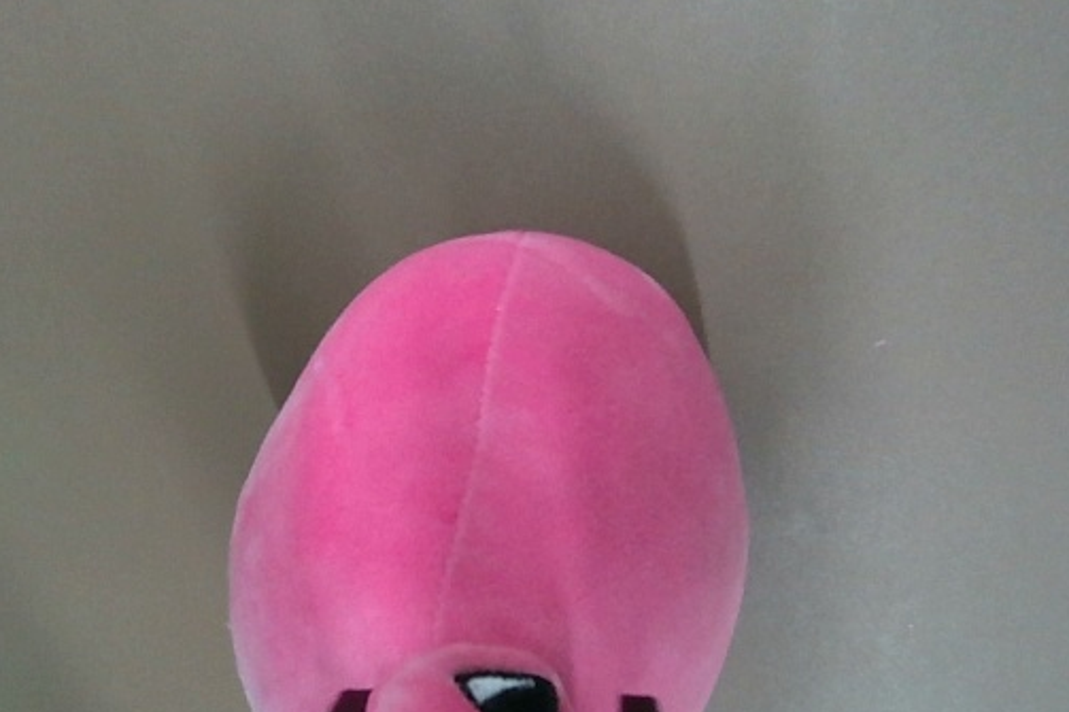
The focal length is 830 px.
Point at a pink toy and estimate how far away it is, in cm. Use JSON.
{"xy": [489, 532], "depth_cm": 16.0}
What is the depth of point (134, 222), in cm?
26.7
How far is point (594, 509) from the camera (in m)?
0.175
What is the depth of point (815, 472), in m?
0.264
